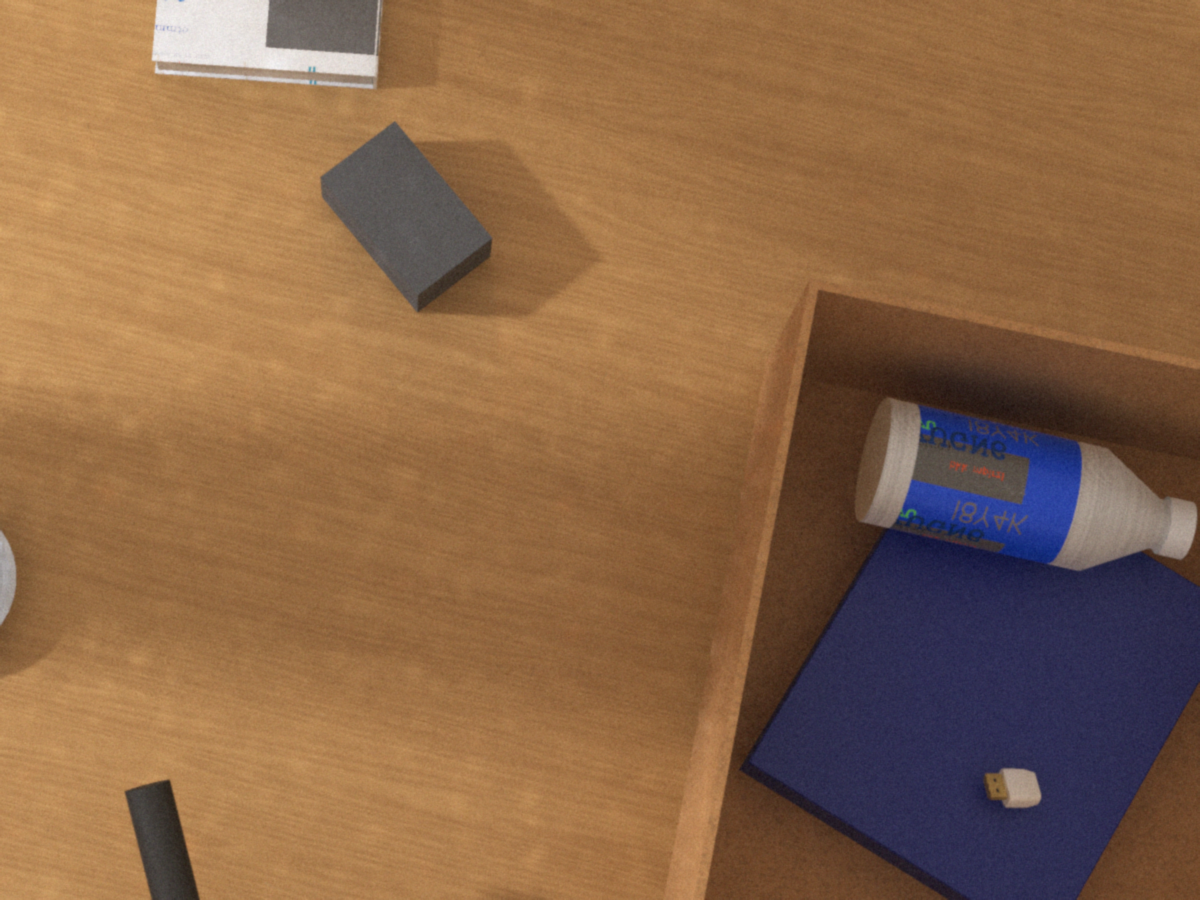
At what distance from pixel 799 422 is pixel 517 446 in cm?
15.1

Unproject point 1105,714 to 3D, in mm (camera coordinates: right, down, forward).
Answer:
(259, 136, 1474)

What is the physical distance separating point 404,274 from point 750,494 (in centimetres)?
21.6

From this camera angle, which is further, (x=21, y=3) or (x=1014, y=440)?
(x=21, y=3)

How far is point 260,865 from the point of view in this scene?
147.0 cm

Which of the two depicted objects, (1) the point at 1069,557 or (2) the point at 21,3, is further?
(2) the point at 21,3

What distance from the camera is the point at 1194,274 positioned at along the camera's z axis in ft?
5.155

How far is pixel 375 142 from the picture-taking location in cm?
151.7

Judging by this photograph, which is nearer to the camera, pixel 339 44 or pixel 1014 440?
pixel 1014 440

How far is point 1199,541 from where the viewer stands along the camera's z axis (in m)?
1.537

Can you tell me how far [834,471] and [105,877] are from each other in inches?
17.12

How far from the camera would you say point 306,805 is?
4.849 feet

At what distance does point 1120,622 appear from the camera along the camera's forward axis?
1.485 m

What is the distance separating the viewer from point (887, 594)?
148.0 cm

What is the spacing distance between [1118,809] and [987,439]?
0.204 meters

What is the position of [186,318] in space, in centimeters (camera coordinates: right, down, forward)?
(-22.0, -7.0, 152.7)

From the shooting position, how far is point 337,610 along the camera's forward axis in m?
1.500
